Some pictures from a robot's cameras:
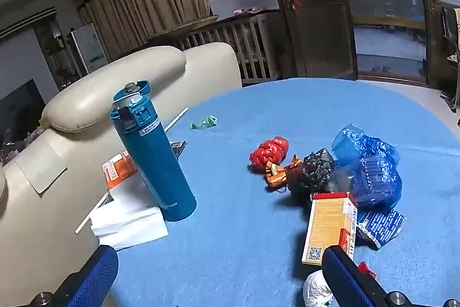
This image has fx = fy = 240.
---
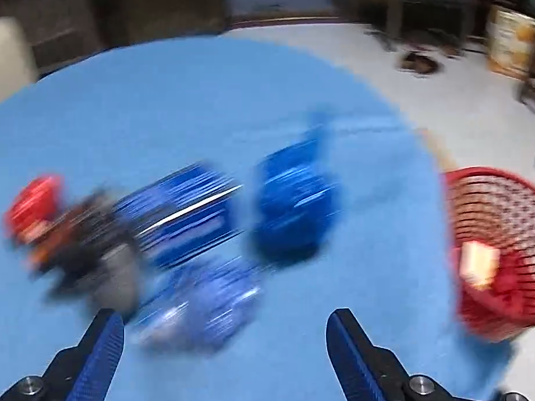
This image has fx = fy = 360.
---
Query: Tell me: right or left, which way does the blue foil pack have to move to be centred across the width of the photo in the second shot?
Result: right
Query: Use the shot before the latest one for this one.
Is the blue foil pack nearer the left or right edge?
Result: right
